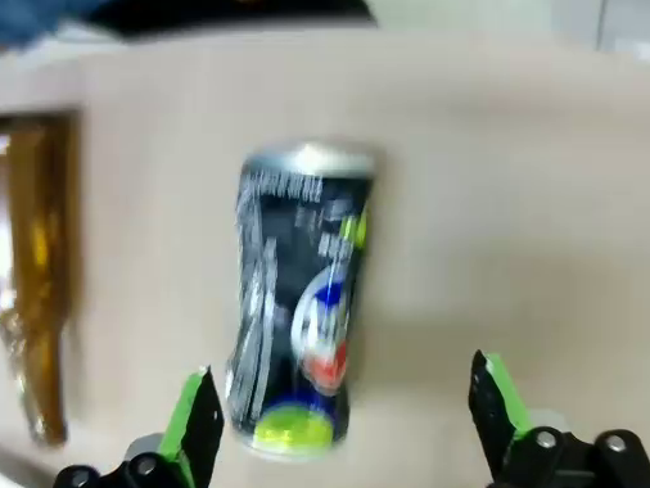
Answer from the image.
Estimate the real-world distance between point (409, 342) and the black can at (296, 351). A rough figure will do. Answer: Roughly 2 in in a straight line.
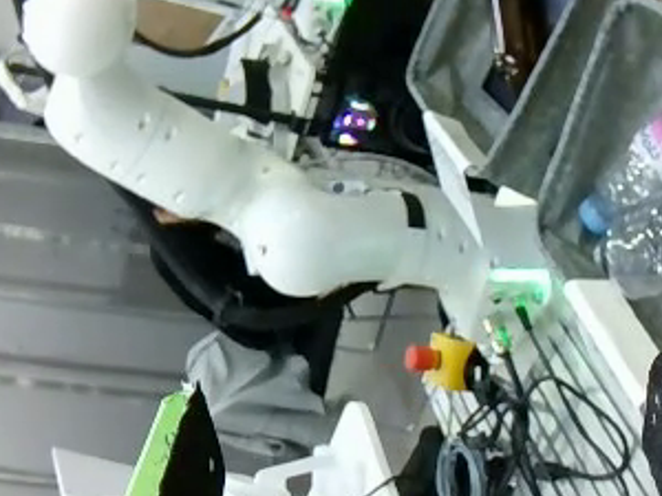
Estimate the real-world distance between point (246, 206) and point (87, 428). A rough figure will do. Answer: Roughly 114 in in a straight line.
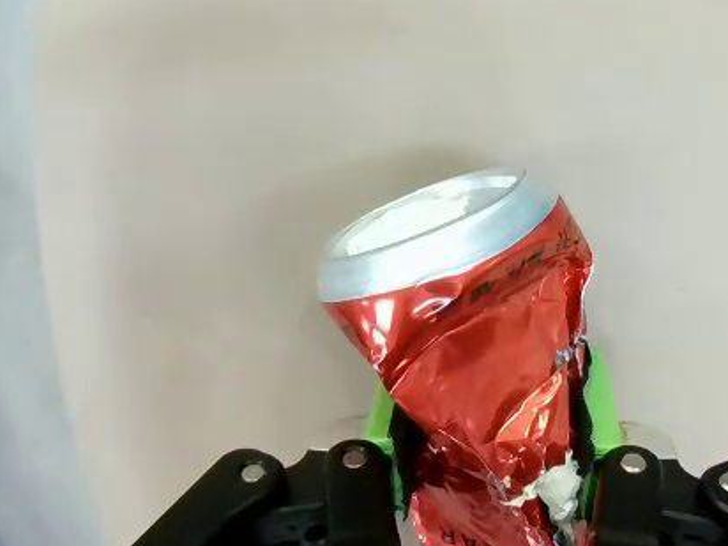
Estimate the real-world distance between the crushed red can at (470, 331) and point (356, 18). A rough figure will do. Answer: Roughly 3 in in a straight line.
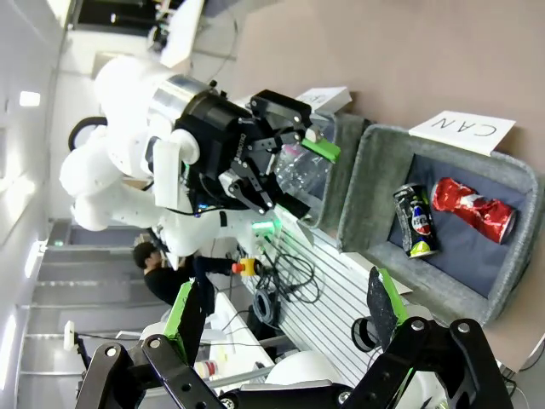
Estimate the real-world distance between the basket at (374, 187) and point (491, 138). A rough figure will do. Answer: Roughly 9 in in a straight line.
